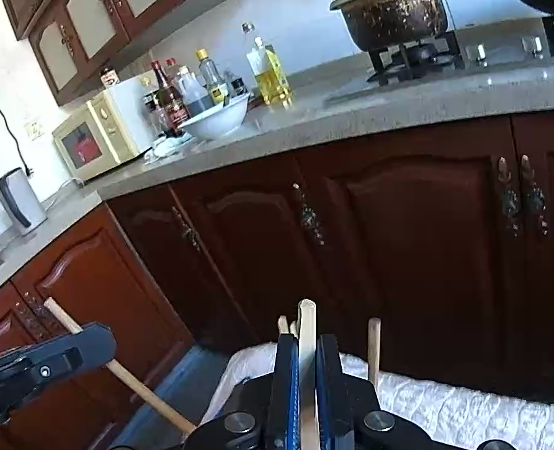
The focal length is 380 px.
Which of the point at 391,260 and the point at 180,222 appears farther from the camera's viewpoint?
the point at 180,222

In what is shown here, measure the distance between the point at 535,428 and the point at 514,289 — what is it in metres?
0.422

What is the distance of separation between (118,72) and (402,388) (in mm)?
1814

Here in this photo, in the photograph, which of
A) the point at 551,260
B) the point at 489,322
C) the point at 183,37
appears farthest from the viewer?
the point at 183,37

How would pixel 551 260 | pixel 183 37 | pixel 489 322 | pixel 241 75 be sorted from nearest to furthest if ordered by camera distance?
pixel 551 260
pixel 489 322
pixel 241 75
pixel 183 37

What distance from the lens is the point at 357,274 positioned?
818 mm

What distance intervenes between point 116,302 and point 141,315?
116 millimetres

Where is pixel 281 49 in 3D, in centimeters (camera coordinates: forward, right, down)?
(121.2, 0.9, -60.1)

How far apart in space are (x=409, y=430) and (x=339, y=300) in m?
0.841

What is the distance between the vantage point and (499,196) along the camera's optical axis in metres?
0.548

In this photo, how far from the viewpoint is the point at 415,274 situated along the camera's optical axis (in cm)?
73.3

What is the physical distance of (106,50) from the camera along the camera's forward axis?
1.215 metres

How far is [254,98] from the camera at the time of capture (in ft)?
3.829

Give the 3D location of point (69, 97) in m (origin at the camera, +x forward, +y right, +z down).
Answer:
(1.522, -0.961, -0.601)

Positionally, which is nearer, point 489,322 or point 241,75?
point 489,322

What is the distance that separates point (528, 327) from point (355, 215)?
0.434 metres

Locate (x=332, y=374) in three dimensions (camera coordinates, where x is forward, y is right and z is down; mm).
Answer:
(99, 15, 41)

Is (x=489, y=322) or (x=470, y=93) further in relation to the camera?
(x=489, y=322)

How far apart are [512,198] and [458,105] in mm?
180

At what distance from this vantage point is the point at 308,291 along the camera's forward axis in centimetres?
93.5

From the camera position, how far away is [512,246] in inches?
22.77

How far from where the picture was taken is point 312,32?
1.120 m

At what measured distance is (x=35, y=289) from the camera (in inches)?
39.06
